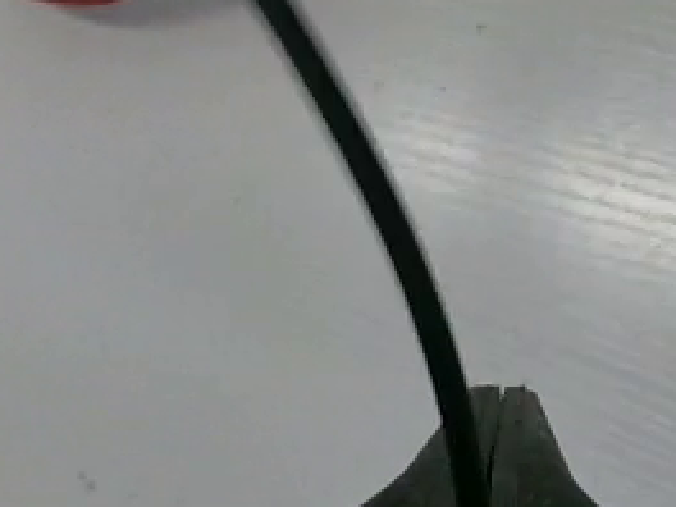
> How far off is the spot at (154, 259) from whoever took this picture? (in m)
0.38 metres
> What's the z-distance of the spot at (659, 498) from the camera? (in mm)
280 millimetres
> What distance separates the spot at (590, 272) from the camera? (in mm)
295 millimetres
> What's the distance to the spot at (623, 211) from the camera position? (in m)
0.29 metres
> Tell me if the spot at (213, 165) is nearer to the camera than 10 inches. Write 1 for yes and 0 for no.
0
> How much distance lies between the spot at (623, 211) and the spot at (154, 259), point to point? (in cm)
18 centimetres
